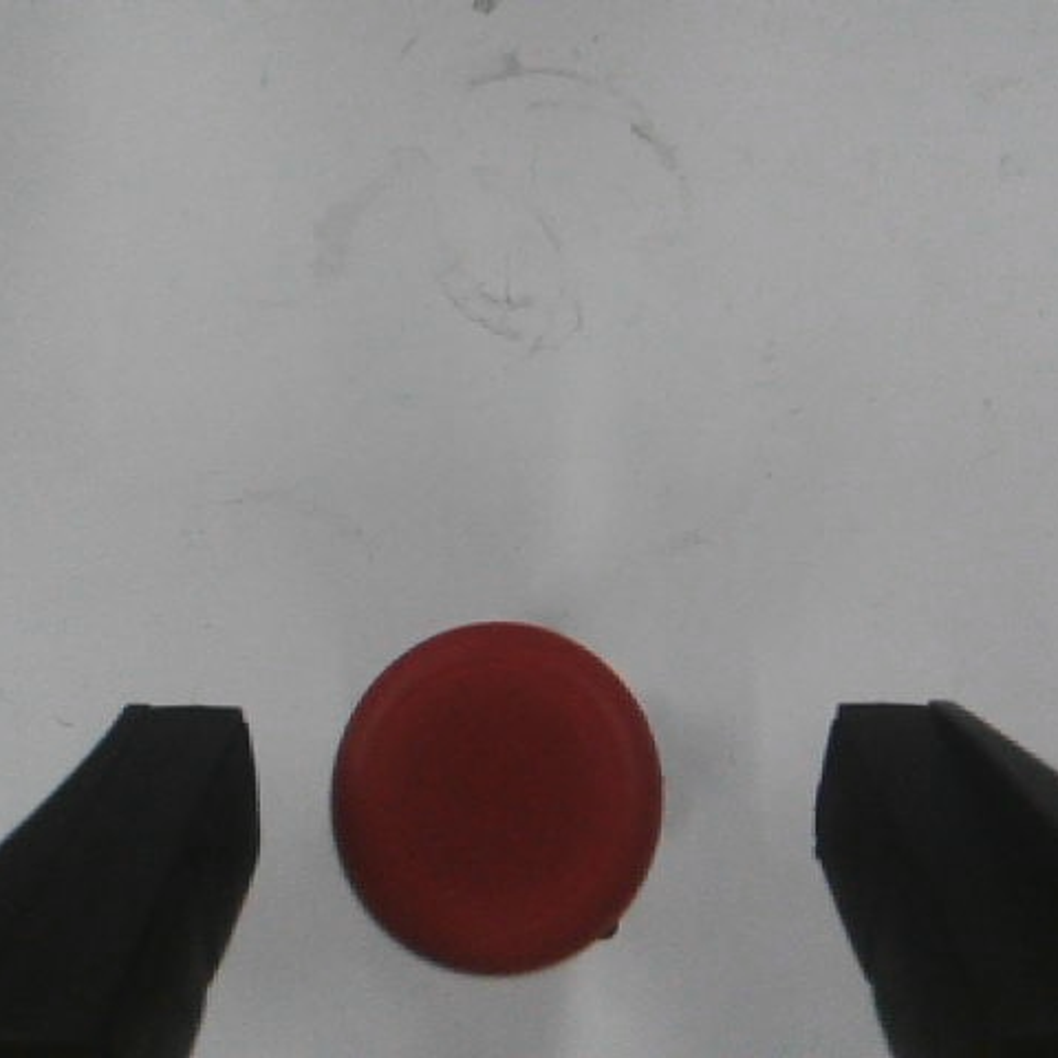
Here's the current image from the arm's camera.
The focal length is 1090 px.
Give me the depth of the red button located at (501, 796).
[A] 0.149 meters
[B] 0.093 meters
[A] 0.149 meters

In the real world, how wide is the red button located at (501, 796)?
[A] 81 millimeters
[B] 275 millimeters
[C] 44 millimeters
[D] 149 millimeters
[C] 44 millimeters

